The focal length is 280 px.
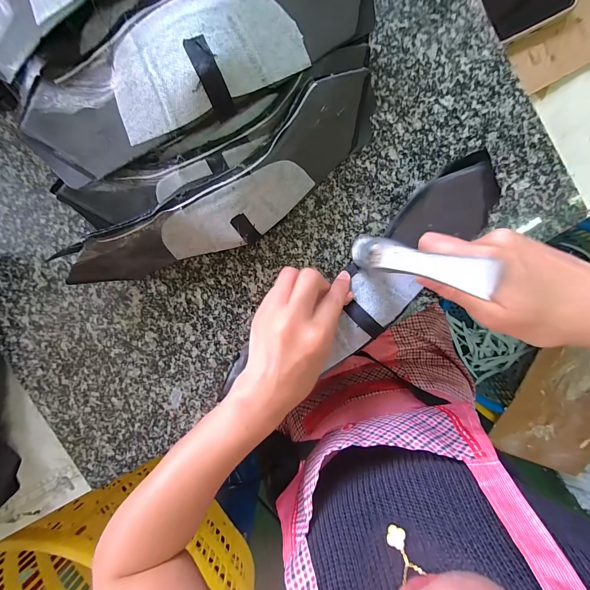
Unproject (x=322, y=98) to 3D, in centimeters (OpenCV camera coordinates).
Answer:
(2.3, -16.2, 23.3)

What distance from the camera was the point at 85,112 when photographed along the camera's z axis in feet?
0.701

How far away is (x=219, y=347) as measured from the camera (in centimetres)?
30.5

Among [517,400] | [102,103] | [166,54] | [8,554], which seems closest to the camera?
[166,54]

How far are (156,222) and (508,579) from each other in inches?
13.68

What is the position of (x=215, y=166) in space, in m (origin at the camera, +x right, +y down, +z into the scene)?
(-0.065, -0.105, 0.231)

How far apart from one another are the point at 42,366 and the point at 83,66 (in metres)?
0.307

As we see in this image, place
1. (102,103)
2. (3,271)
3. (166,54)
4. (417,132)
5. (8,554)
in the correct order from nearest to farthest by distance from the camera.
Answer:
(166,54), (102,103), (417,132), (3,271), (8,554)

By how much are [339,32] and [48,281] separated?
373 mm

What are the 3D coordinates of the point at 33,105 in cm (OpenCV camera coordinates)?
(-19.8, -14.4, 21.4)

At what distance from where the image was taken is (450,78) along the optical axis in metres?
0.261

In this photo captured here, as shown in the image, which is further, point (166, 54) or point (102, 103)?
point (102, 103)

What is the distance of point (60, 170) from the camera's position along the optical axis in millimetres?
238

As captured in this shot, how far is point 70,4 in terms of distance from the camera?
0.170m

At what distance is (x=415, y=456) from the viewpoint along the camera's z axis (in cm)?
25.9

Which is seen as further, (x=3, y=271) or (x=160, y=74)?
(x=3, y=271)

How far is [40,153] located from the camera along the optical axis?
23.2cm

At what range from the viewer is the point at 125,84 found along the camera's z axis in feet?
0.645

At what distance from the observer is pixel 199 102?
0.192 metres

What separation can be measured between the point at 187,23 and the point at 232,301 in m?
0.215

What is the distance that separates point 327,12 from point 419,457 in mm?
375

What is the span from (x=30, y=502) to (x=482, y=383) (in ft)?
3.440

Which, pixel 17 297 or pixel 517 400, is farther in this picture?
pixel 517 400
